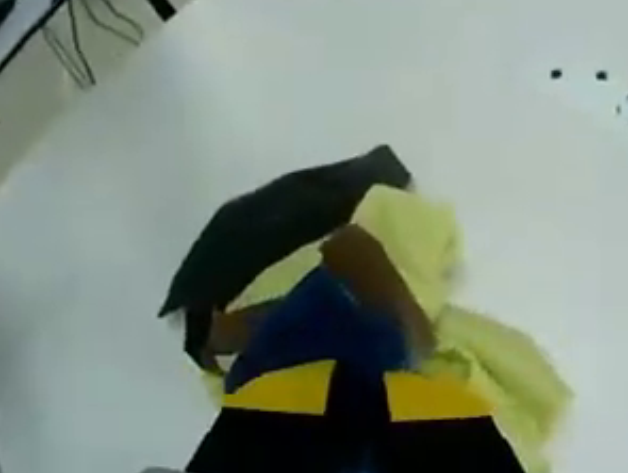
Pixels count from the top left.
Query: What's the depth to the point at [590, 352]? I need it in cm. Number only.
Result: 18.7
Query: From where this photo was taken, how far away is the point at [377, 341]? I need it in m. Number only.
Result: 0.124
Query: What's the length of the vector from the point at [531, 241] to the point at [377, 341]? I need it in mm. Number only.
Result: 144
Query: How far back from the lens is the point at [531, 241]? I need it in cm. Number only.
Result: 22.5
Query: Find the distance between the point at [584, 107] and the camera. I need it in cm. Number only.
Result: 24.2
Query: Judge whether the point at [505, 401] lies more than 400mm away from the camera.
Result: Nope.
